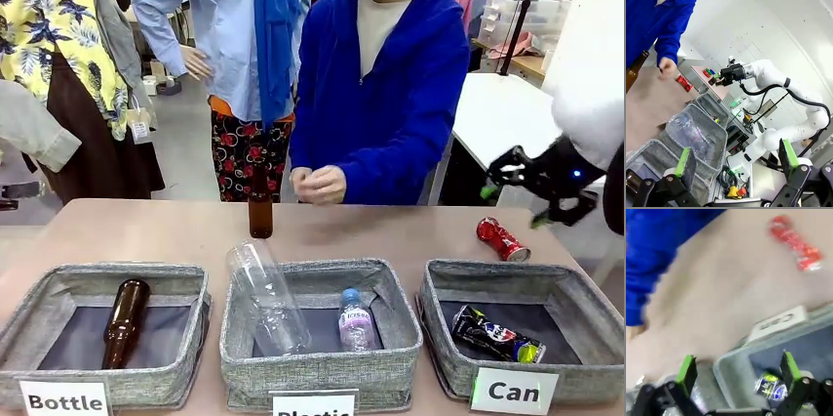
Distance (the red can near 794,242, the point at 805,277)	77 mm.
Distance (the black can near 773,387, the point at 635,394)	717 mm.
Distance (the point at 631,348, the point at 757,231)	701 mm.
Distance (the point at 749,228, the point at 742,317)	211 mm.
depth at the red can near 794,242	245 mm.
the point at 631,348 depth value	621 mm.
